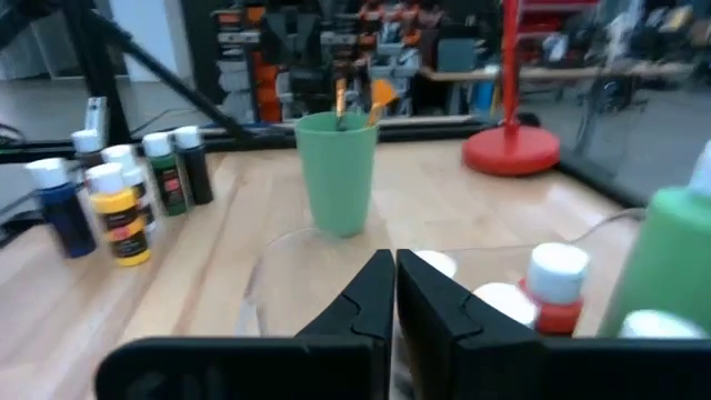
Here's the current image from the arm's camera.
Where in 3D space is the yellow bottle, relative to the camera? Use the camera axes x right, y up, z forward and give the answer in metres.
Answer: -0.221, 0.001, 0.328
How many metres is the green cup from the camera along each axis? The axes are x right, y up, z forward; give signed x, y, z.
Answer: -0.019, 0.049, 0.346
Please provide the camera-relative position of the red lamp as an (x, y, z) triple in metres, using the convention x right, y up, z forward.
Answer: 0.232, 0.080, 0.549
